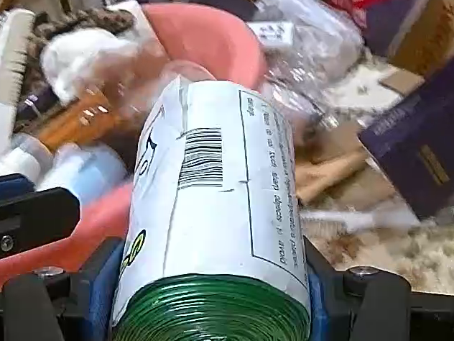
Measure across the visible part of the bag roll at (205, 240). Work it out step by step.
Actual span ~ 3.8 cm
Endpoints: (128, 228), (304, 256)
Span in pixels = sqrt((304 - 128)**2 + (256 - 228)**2) = 178 px
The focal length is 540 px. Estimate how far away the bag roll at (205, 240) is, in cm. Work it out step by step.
Distance = focal length * actual span / span in pixels = 540 * 3.8 / 178 = 11.5 cm
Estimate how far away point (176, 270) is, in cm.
9.5
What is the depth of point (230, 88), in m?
0.150
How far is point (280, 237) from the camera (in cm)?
10.6
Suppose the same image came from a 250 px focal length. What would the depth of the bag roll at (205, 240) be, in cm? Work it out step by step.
Distance = focal length * actual span / span in pixels = 250 * 3.8 / 178 = 5.3 cm
